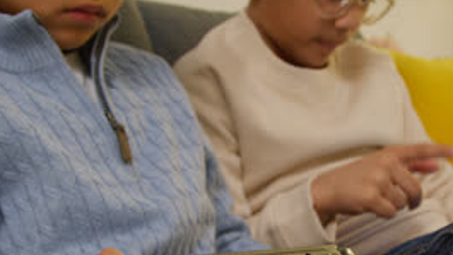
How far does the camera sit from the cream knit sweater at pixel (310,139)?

The depth of the cream knit sweater at pixel (310,139) is 119.1 cm.

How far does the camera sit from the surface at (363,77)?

In this image, the depth of the surface at (363,77) is roughly 132.4 cm.

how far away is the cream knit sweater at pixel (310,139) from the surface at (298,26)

Going straight from the surface at (298,26) to the cream knit sweater at pixel (310,139) covers 14.9 cm.

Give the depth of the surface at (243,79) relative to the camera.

Seen from the camera, the surface at (243,79) lies at a depth of 118.2 cm.

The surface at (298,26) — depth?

The estimated depth of the surface at (298,26) from the camera is 118.1 cm.

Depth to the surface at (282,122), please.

The distance from the camera to the surface at (282,122) is 118.1 cm.

